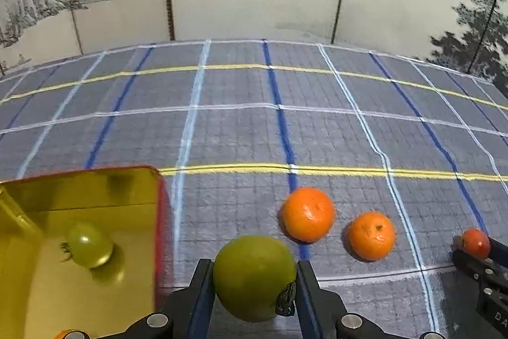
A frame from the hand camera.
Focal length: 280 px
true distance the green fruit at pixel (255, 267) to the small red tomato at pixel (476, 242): 21.8 cm
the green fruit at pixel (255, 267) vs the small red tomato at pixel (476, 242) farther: the small red tomato
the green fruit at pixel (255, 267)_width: 2.9 cm
